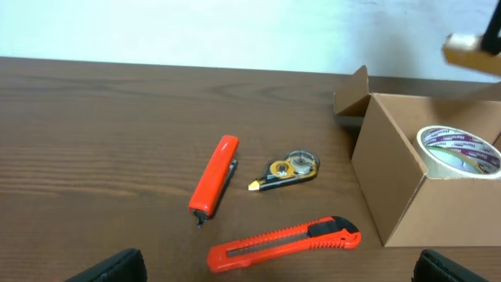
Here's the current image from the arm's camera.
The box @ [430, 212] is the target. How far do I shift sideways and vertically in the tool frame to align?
13 centimeters to the right, then 8 centimeters down
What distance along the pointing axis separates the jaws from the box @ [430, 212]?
14 centimeters
